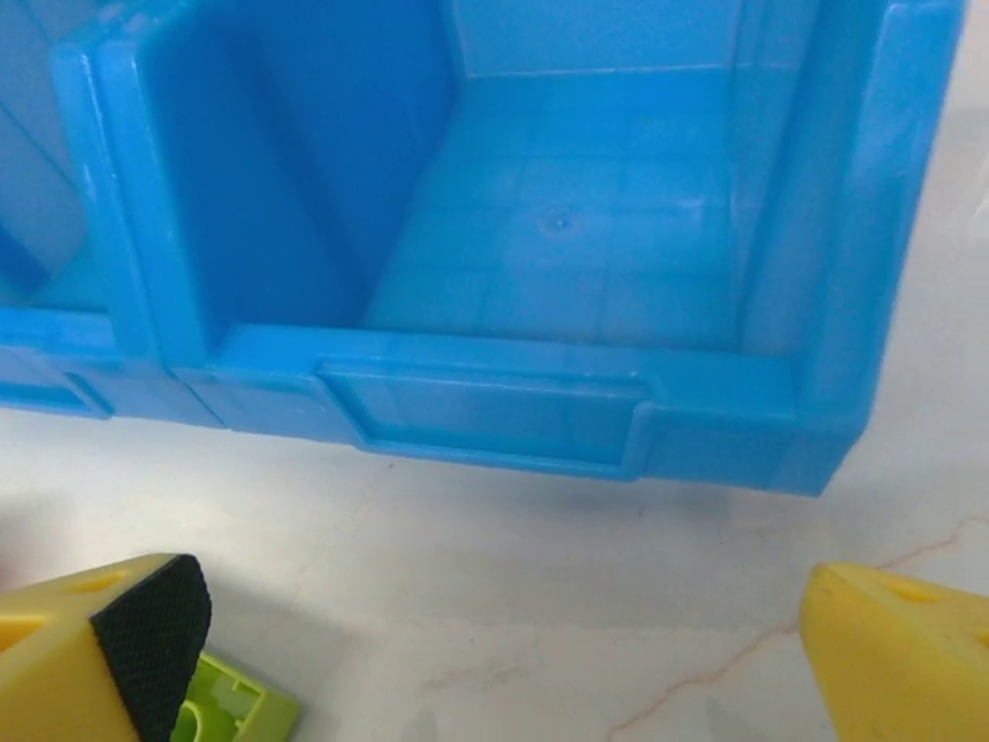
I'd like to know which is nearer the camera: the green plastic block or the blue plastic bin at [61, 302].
The green plastic block
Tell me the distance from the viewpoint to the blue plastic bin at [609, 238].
219 millimetres
